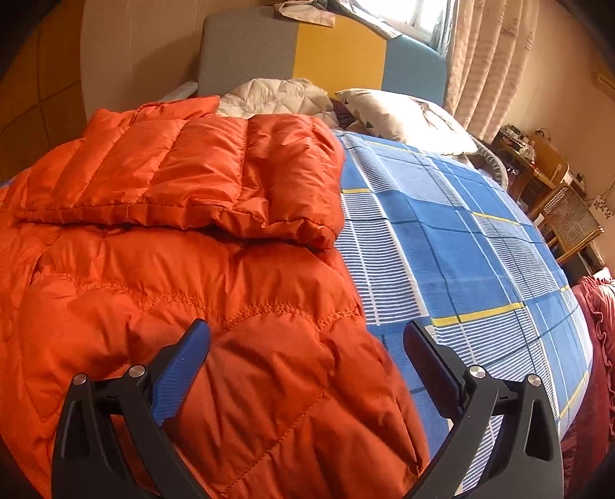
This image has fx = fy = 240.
Give a pixel on the orange jacket, and its distance along the optical axis in cm. (Use "absent" if it's out of view.)
(x=191, y=268), 11.8 cm
What is the depth value of the spot at (x=157, y=89) (cm)?
86.1 cm
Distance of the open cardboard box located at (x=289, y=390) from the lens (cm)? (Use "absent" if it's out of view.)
absent
Depth estimate for the blue plaid bedsheet located at (x=454, y=245), please. Report lengths in cm. (Use "absent" if it's out of view.)
22.3 cm
